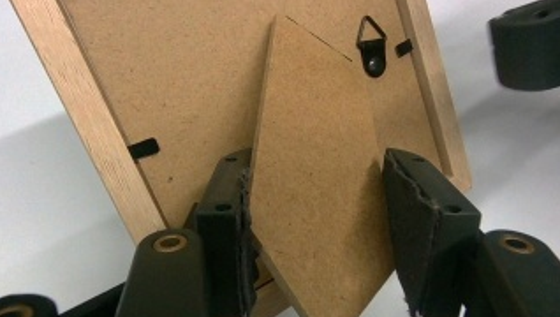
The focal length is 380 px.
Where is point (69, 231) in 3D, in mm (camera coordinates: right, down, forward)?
(-84, 29, 152)

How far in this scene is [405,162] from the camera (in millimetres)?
91

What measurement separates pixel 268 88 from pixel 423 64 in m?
0.065

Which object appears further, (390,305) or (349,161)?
(390,305)

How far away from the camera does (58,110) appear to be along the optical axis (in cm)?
18.7

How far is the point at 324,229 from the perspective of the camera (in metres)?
0.082

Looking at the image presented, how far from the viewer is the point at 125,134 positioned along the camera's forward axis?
0.304 ft

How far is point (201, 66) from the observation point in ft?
0.328

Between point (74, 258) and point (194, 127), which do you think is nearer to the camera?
point (194, 127)

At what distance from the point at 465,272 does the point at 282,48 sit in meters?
0.069

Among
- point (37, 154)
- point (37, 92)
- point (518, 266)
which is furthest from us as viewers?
point (37, 92)

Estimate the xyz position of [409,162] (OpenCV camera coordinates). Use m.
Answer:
(0.031, 0.001, 0.091)

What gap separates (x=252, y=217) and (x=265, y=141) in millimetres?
19

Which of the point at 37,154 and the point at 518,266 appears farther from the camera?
the point at 37,154

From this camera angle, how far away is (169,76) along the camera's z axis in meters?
0.097

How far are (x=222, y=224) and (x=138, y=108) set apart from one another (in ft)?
0.138

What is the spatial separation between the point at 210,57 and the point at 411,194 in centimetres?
6.1

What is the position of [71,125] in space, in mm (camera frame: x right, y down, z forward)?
(-99, -15, 182)

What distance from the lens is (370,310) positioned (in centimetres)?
14.0

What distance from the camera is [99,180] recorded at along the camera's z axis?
16.6 cm

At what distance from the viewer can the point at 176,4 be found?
9.7 centimetres

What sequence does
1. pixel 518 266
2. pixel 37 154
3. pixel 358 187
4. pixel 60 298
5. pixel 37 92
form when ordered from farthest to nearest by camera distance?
1. pixel 37 92
2. pixel 37 154
3. pixel 60 298
4. pixel 358 187
5. pixel 518 266
